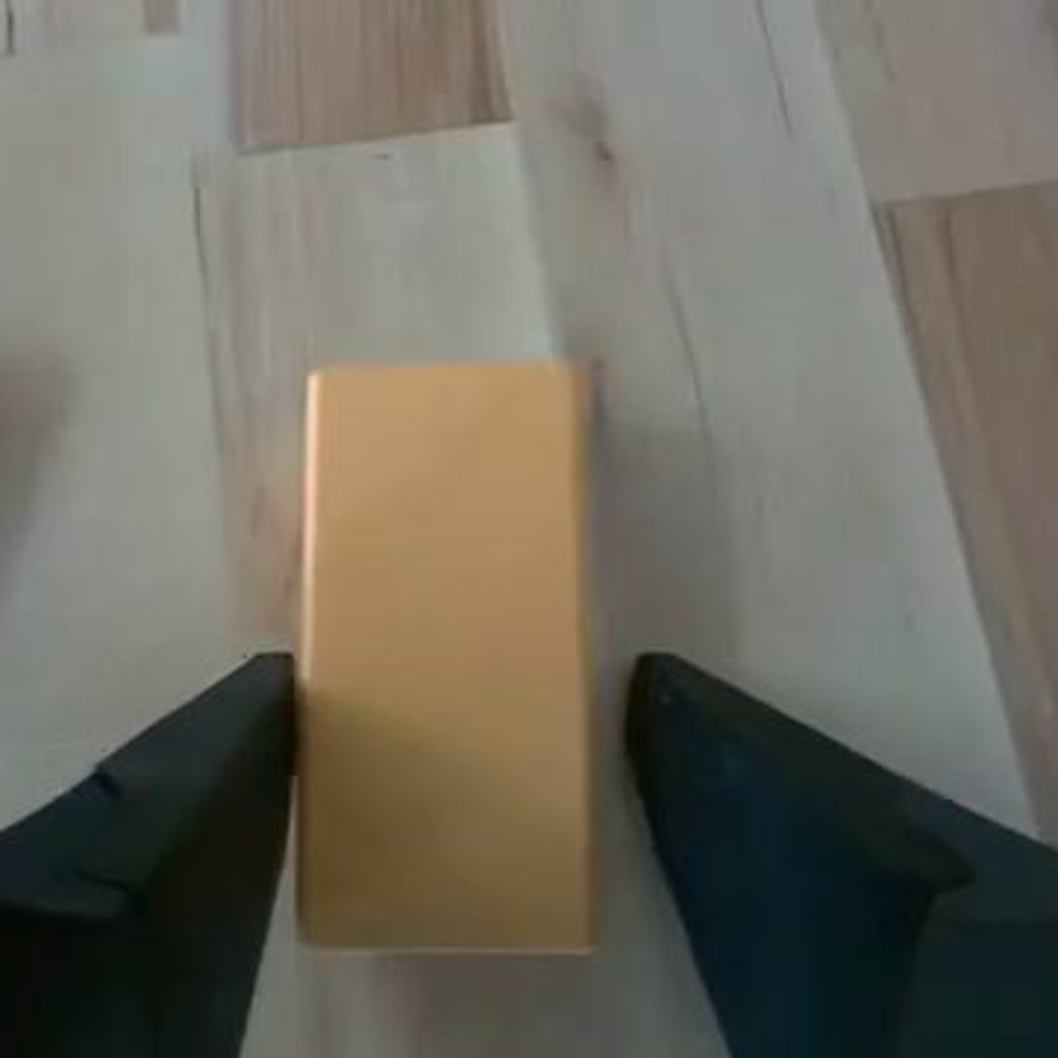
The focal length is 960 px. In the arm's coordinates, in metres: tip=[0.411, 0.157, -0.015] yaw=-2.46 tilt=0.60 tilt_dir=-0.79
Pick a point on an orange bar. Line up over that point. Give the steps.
Orange bar: pixel (442, 856)
Spot straight below the gripper: (482, 703)
Offset right in the picture ~ -0.004 m
Offset up in the picture ~ -0.016 m
Picture right, in the arm's axes = (cos(yaw), sin(yaw)) = (cos(-2.46), sin(-2.46)) = (-0.777, -0.630)
Picture up, in the arm's axes = (-sin(yaw), cos(yaw)) = (0.630, -0.777)
Move = offset right * picture right + offset up * picture up = -0.004 * (-0.777, -0.630) + (-0.016) * (0.630, -0.777) = (-0.007, 0.015) m
Target = tip + move = (0.411, 0.157) + (-0.007, 0.015) = (0.404, 0.172) m
Distance to move = sqrt((-0.007)**2 + 0.015**2) = 0.017 m
Lined up already (within 0.02 m)? 0.017 < 0.02, so yes
